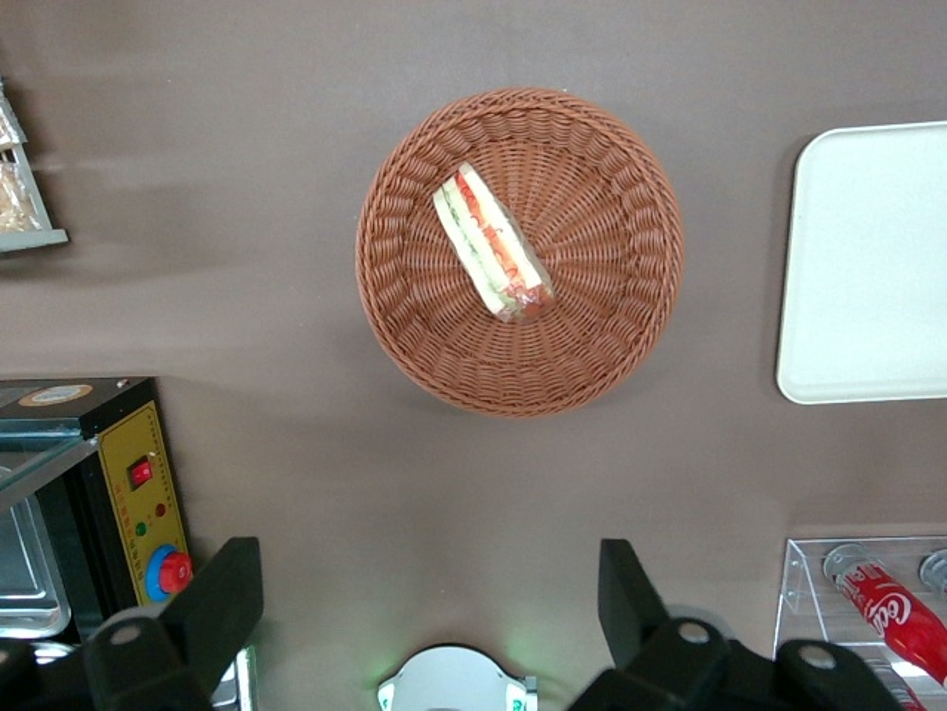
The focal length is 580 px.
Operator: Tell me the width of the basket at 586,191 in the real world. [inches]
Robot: The basket at 586,191: about 11.3 inches.
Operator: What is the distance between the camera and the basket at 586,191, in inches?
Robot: Its depth is about 20.9 inches.
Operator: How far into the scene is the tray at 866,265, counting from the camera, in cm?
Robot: 55.2 centimetres or so.
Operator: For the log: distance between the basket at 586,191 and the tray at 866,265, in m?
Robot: Approximately 0.284 metres.
